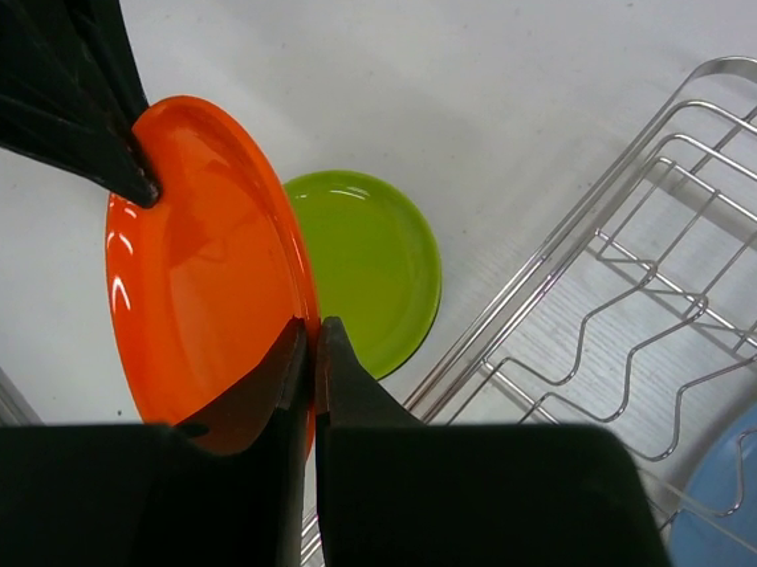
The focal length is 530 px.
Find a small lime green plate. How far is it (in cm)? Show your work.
Pixel: (369, 241)
Edges: (348, 171), (403, 362)
Apparent size = √((403 - 348)² + (362 - 171)²) = 199 px
Physical size ≈ 13.5 cm
Distance from the camera = focal length · physical size / apparent size = 530 · 13.5 / 199 = 36.0 cm
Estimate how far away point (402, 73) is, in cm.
40.1
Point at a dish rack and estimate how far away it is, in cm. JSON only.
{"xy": [622, 330], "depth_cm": 33.1}
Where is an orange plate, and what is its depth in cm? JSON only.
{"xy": [207, 268], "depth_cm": 20.4}
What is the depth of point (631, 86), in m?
0.358
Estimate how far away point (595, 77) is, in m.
0.365
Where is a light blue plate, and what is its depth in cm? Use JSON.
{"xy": [701, 550], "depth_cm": 28.7}
